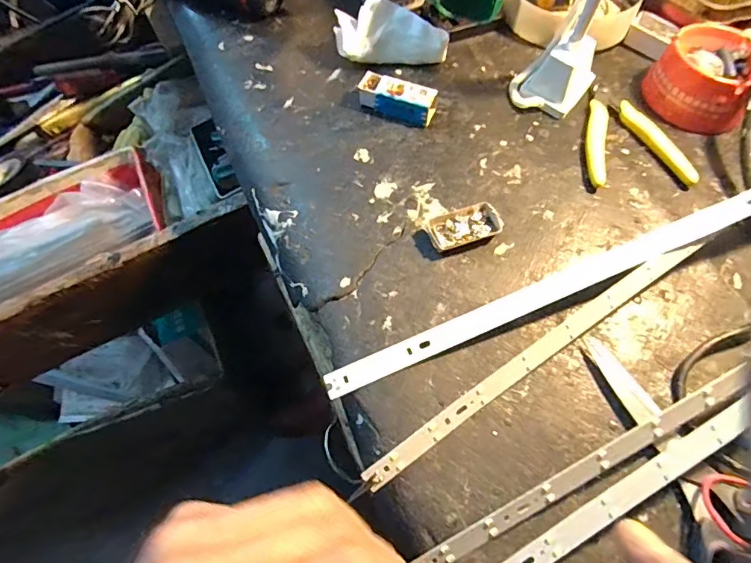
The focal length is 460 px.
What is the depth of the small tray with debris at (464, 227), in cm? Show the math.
Endpoints: (429, 238), (500, 215)
Physical size ≈ 5.2 cm
Size in the image = √((500 − 429)² + (238 − 215)²) = 75 px
Distance from the camera = focal length × physical size / size in the image = 460 × 5.2 / 75 = 31.9 cm
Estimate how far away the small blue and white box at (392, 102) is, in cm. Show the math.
Endpoints: (356, 87), (436, 110)
Physical size ≈ 6.7 cm
Size in the image = √((436 − 356)² + (110 − 87)²) = 83 px
Distance from the camera = focal length × physical size / size in the image = 460 × 6.7 / 83 = 37.1 cm
